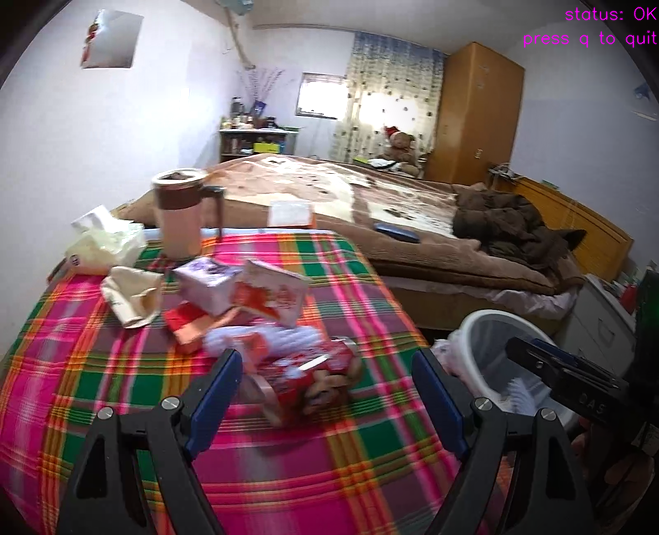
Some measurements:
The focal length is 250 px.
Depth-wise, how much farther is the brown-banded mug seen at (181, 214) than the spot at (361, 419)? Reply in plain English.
Roughly 11.3 centimetres farther from the camera.

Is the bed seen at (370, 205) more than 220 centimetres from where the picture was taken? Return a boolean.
false

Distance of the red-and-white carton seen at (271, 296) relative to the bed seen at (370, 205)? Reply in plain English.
roughly 85.1 centimetres

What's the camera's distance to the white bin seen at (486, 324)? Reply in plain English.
Somewhere near 36.7 centimetres.

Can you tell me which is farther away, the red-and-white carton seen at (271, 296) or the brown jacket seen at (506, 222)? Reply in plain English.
I'd go with the brown jacket.

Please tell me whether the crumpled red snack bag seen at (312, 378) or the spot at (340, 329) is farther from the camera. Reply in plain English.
I'd go with the spot at (340, 329).

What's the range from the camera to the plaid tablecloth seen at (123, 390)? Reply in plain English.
Around 16.7 centimetres.

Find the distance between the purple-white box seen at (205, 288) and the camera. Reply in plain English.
Close to 23.3 centimetres.

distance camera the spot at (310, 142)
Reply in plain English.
Close to 241.2 centimetres.

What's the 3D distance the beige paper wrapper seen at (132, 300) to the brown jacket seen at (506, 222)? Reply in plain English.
Close to 109.5 centimetres.

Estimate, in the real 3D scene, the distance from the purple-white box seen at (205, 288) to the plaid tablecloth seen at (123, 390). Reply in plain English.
I get 13.8 centimetres.

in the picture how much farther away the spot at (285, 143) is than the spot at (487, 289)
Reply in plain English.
Something like 147.8 centimetres.

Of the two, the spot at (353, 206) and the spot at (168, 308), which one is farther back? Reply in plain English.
The spot at (353, 206) lies farther out.

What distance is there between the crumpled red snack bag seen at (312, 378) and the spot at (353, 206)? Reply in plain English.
Around 84.3 centimetres.

